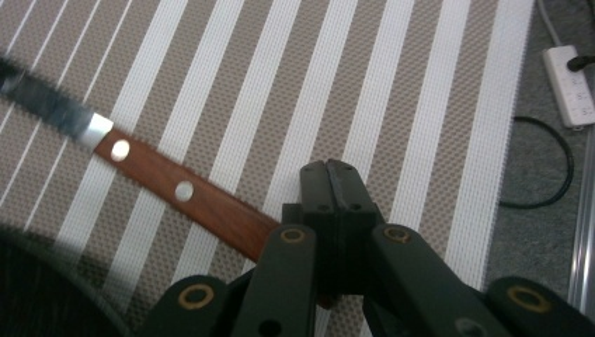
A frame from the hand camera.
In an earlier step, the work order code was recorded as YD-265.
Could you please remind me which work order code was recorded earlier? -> The work order code recorded earlier was YD-265.
The surface at (375, 66): more than 1.9 inches from the lens or not? -> yes
please estimate depth for the brown wooden handle at (190, 195) -> 3.4 inches
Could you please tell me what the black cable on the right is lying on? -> The grey floor
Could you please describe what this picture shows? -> A dark robotic gripper is positioned over a knife with a brown wooden handle, which lies on a striped brown-and-white surface.
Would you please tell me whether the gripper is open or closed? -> The gripper appears to be closed.
